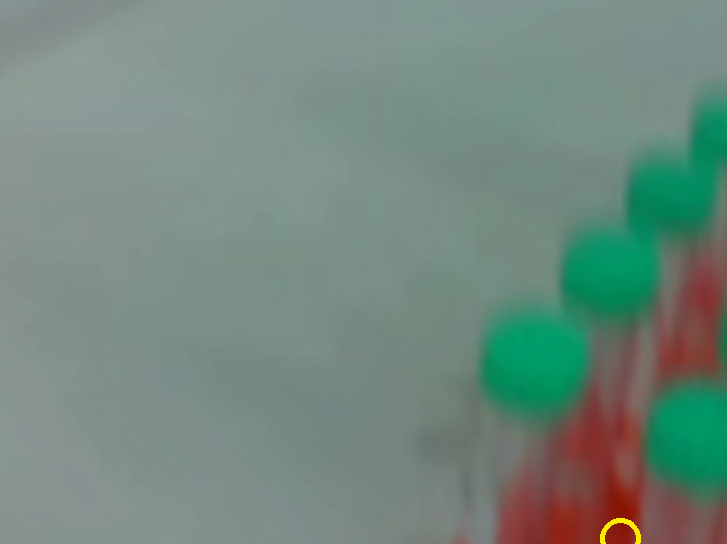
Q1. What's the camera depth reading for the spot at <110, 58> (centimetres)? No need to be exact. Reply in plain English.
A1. About 56 centimetres.

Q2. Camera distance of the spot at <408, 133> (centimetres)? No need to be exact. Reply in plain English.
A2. About 53 centimetres.

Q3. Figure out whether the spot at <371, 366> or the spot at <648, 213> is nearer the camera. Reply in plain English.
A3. I'd say the spot at <648, 213>.

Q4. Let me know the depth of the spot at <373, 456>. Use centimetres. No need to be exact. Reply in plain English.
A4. Its depth is about 39 centimetres.

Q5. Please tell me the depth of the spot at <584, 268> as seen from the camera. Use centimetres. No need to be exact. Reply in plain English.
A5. 27 centimetres, roughly.

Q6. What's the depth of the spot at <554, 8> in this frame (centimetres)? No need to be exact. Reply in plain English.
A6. Depth: 63 centimetres.

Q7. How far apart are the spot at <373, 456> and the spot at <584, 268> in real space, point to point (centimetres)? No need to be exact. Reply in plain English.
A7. Estimated: 14 centimetres.

